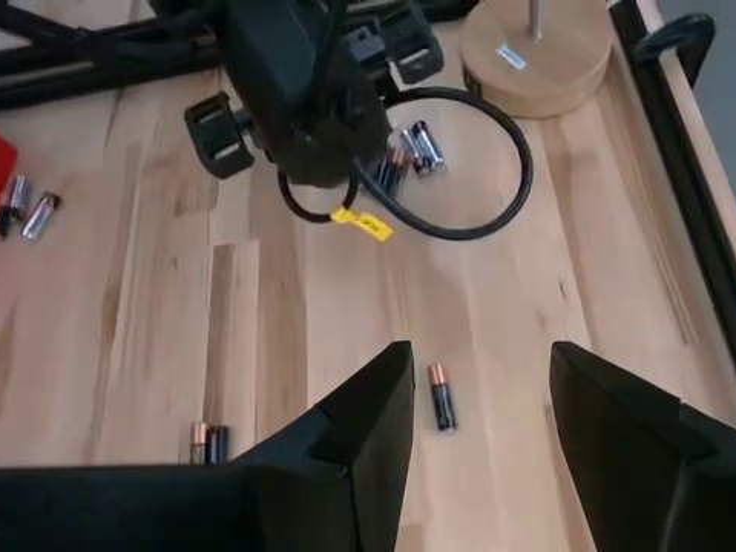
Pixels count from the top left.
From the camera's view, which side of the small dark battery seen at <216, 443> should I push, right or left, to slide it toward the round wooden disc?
left
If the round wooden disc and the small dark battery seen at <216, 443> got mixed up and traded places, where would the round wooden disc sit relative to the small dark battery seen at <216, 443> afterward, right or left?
left
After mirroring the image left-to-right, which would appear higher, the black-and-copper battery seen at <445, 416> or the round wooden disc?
the round wooden disc
